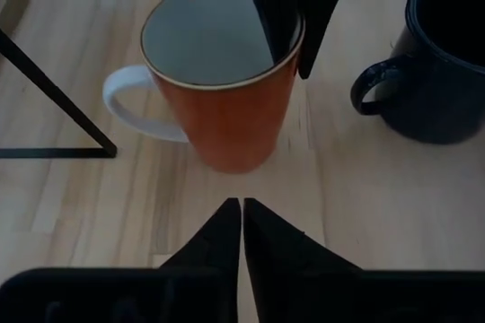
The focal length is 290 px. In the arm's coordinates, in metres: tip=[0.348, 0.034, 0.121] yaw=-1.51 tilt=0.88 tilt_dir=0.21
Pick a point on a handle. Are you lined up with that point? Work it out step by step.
Handle: at (132, 76)
Going straight down, the gripper lands at: (263, 271)
Gap right in the image ~ -0.065 m
Gap up in the image ~ 0.093 m
Image right, in the arm's axes = (cos(yaw), sin(yaw)) = (cos(-1.51), sin(-1.51)) = (0.061, -0.998)
Image up, in the arm's axes = (-sin(yaw), cos(yaw)) = (0.998, 0.061)
Move = gap right * image right + gap up * image up = -0.065 * (0.061, -0.998) + 0.093 * (0.998, 0.061) = (0.089, 0.071) m
New position = tip + move = (0.348, 0.034) + (0.089, 0.071) = (0.437, 0.105) m
Distance to move = sqrt(0.089**2 + 0.071**2) = 0.114 m
Lined up (within 0.02 m)? 0.114 >= 0.02, so no
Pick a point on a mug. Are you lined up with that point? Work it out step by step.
Mug: at (190, 52)
Going straight down, the gripper lands at: (263, 271)
Gap right in the image ~ -0.029 m
Gap up in the image ~ 0.104 m
Image right, in the arm's axes = (cos(yaw), sin(yaw)) = (cos(-1.51), sin(-1.51)) = (0.061, -0.998)
Image up, in the arm's axes = (-sin(yaw), cos(yaw)) = (0.998, 0.061)
Move = gap right * image right + gap up * image up = -0.029 * (0.061, -0.998) + 0.104 * (0.998, 0.061) = (0.102, 0.035) m
New position = tip + move = (0.348, 0.034) + (0.102, 0.035) = (0.450, 0.069) m
Distance to move = sqrt(0.102**2 + 0.035**2) = 0.108 m
Lined up (within 0.02 m)? 0.108 >= 0.02, so no
